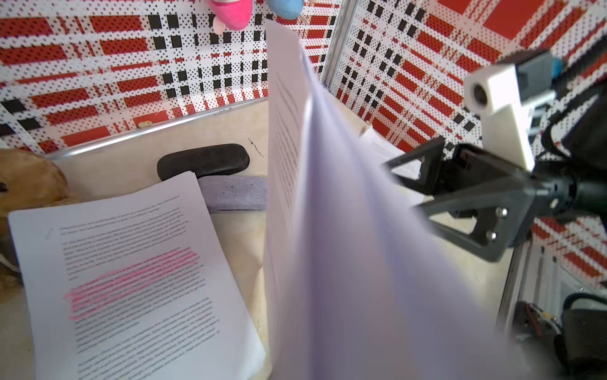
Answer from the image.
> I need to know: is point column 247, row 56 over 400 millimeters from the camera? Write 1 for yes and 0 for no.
1
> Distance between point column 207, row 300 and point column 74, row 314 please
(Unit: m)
0.151 meters
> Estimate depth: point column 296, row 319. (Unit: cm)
8.2 centimeters
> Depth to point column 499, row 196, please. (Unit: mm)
160 millimeters
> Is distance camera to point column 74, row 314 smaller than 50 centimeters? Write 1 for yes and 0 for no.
1
